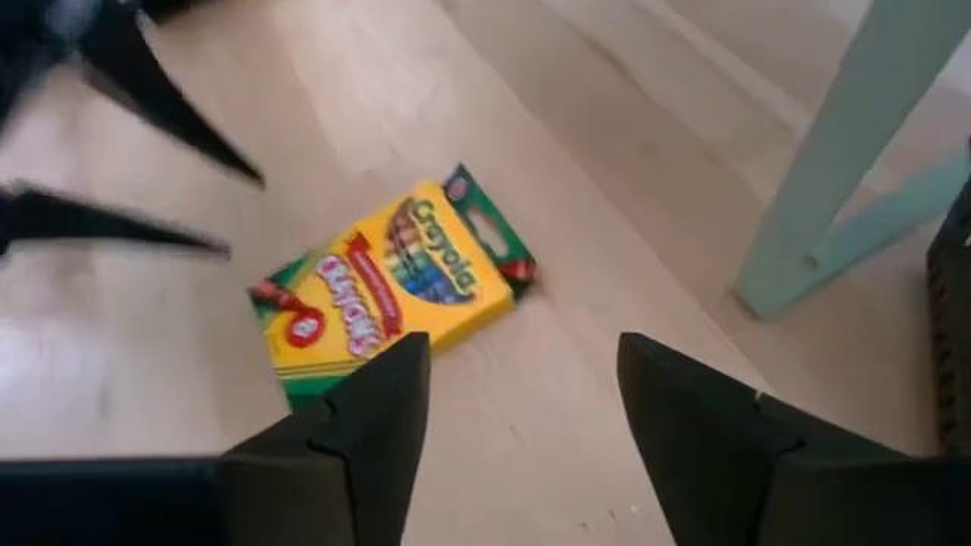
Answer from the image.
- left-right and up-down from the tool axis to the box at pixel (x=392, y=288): 48 mm to the left, 22 mm down
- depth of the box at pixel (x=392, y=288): 202 mm
